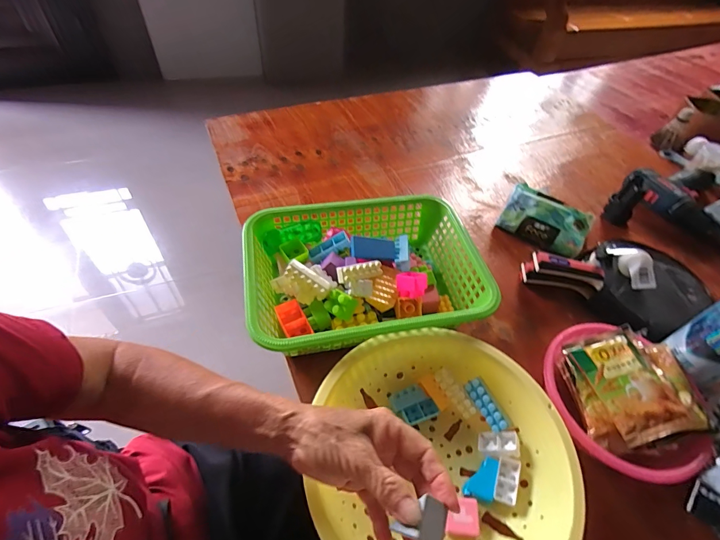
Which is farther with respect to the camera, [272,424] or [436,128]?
[436,128]

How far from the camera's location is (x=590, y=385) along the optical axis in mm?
411

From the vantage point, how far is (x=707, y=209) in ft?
2.16

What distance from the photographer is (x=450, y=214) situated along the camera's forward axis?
55.1 centimetres

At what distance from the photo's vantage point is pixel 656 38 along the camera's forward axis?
79.12 inches

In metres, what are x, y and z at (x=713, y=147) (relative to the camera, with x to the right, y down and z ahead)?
(0.688, -0.238, 0.730)

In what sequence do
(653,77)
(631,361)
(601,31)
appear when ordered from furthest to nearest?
(601,31)
(653,77)
(631,361)

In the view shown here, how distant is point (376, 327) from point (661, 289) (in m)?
0.44

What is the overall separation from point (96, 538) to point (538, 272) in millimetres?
549

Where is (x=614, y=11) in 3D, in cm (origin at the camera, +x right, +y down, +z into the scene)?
(138.5, -140.9, 204.0)

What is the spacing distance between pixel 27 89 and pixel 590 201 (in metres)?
2.46

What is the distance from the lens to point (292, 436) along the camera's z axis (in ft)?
0.95

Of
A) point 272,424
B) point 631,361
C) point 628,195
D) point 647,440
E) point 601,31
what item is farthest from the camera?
point 601,31

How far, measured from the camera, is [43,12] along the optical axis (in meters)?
1.62

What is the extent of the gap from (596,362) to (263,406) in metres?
0.36

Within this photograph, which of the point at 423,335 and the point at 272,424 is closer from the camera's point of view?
the point at 272,424

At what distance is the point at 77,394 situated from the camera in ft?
0.94

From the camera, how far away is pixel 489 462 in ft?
1.27

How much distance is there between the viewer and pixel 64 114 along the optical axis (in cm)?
167.8

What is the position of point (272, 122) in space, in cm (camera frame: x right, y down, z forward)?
(-19.7, -33.2, 84.1)

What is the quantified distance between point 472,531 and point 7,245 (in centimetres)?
208.2

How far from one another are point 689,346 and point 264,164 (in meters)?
0.71

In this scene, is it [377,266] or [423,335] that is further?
[377,266]
